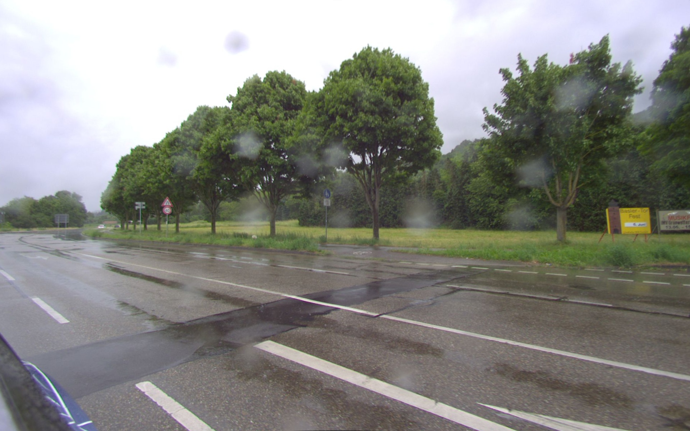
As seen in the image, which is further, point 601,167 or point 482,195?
point 482,195

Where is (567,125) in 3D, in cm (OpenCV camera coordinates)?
(1001, -382, 1576)

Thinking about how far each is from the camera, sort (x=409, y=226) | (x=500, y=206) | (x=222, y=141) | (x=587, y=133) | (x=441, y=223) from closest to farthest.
(x=587, y=133) < (x=222, y=141) < (x=500, y=206) < (x=441, y=223) < (x=409, y=226)

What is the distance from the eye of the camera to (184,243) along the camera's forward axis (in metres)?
24.3

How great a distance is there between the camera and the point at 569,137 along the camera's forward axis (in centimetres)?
1689

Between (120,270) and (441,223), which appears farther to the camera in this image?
(441,223)

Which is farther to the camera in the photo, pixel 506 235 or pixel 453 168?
pixel 453 168

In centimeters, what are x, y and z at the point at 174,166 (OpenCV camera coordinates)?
(-1407, -393, 3050)

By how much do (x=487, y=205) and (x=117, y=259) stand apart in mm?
39220

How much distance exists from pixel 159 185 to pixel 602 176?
37.5 meters

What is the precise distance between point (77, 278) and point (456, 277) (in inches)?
493

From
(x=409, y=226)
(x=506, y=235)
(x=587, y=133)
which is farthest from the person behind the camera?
(x=409, y=226)

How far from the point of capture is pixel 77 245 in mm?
26573

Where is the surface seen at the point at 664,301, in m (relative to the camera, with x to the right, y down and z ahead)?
(10.04, 2.62, 11.08)

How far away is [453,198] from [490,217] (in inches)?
242

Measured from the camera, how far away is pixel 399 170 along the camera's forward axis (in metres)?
20.7

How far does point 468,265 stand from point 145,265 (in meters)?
11.4

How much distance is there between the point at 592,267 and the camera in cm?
1146

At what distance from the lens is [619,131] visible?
15.7 meters

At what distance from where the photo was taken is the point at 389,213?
55.5 m

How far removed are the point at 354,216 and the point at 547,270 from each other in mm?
48496

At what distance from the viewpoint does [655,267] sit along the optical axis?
10.9 meters

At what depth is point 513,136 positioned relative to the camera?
17.7m
